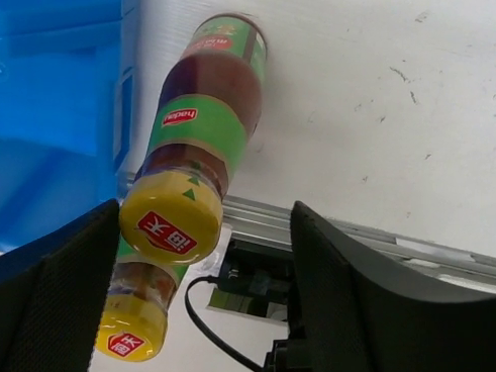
[request] Please report the distance between the fingertips and the blue bin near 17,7. Measure in mm.
[reply] 128 millimeters
[request] how much further forward from the fingertips to the bottle near 208,111
Measure in mm.
[reply] 35 millimeters
